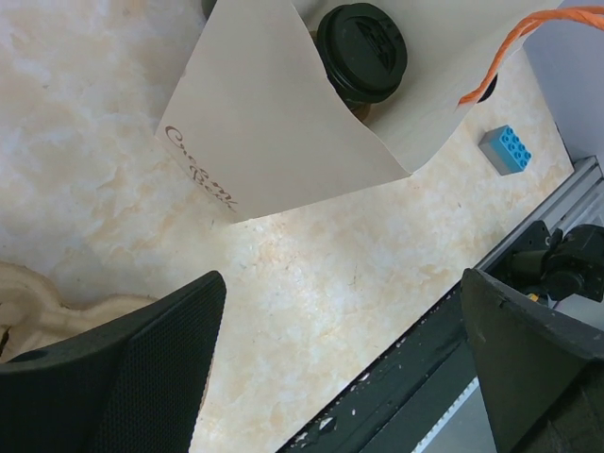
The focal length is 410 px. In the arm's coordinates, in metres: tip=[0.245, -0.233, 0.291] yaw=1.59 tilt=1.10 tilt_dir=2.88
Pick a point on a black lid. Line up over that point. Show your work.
Black lid: pixel (360, 38)
Going straight down, the gripper lands at: (201, 285)
Offset right in the picture ≈ 0.097 m
Offset up in the picture ≈ 0.213 m
Picture right, in the arm's axes = (cos(yaw), sin(yaw)) = (cos(1.59), sin(1.59)) = (-0.019, 1.000)
Picture up, in the arm's axes = (-sin(yaw), cos(yaw)) = (-1.000, -0.019)
Move = offset right * picture right + offset up * picture up = 0.097 * (-0.019, 1.000) + 0.213 * (-1.000, -0.019) = (-0.215, 0.093) m
Target = tip + move = (0.245, -0.233) + (-0.215, 0.093) = (0.030, -0.140) m
Length of the move = sqrt((-0.215)^2 + 0.093^2) = 0.234 m
Lined up already (within 0.02 m)? 0.234 >= 0.02, so no
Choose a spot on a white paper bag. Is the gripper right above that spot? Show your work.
White paper bag: pixel (267, 141)
Going straight down, the gripper lands at: (201, 285)
Offset right in the picture ≈ -0.001 m
Offset up in the picture ≈ 0.081 m
Picture right, in the arm's axes = (cos(yaw), sin(yaw)) = (cos(1.59), sin(1.59)) = (-0.019, 1.000)
Picture up, in the arm's axes = (-sin(yaw), cos(yaw)) = (-1.000, -0.019)
Move = offset right * picture right + offset up * picture up = -0.001 * (-0.019, 1.000) + 0.081 * (-1.000, -0.019) = (-0.081, -0.003) m
Target = tip + move = (0.245, -0.233) + (-0.081, -0.003) = (0.164, -0.236) m
Length of the move = sqrt((-0.081)^2 + (-0.003)^2) = 0.081 m
Lined up (within 0.02 m)? 0.081 >= 0.02, so no
